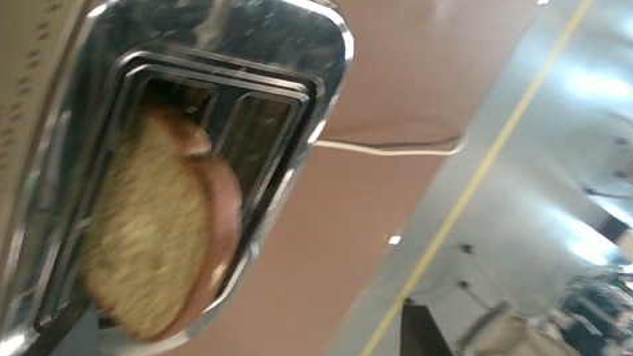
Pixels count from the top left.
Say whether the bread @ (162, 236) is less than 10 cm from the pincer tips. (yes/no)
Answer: yes
